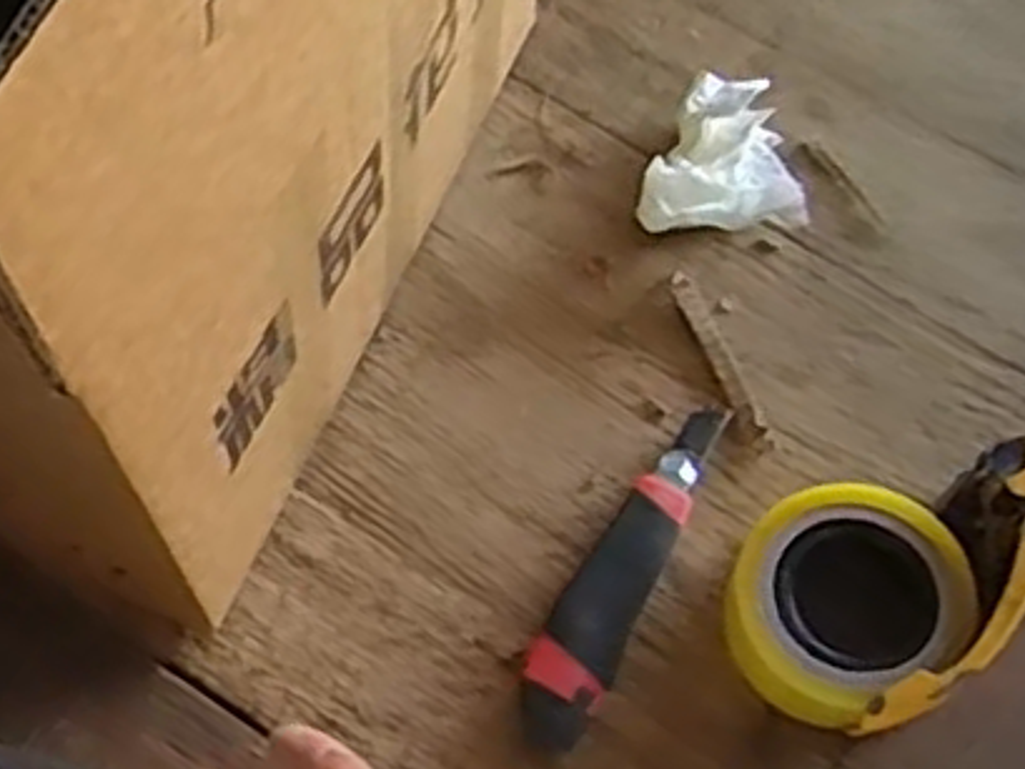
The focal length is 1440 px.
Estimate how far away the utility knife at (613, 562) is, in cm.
69.9
